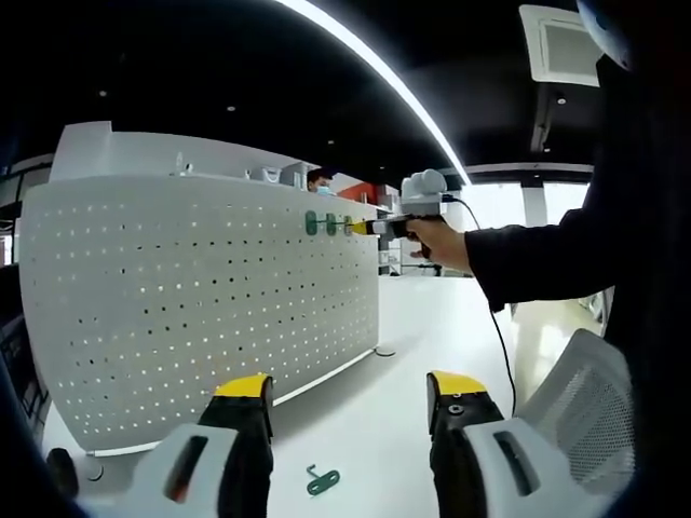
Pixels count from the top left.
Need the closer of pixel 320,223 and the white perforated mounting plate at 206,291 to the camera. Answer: the white perforated mounting plate at 206,291
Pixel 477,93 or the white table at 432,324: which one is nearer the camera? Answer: the white table at 432,324
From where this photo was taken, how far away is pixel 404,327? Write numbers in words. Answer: seven hundred twenty-nine millimetres
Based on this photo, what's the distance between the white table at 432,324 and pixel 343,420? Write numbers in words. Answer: five hundred twenty-eight millimetres
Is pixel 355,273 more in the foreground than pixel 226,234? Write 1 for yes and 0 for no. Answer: 0
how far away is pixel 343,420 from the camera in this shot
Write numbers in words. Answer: three hundred four millimetres
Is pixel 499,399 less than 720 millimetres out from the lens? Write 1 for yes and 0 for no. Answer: 1
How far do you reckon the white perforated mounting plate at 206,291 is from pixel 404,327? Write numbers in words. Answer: six hundred twenty-three millimetres
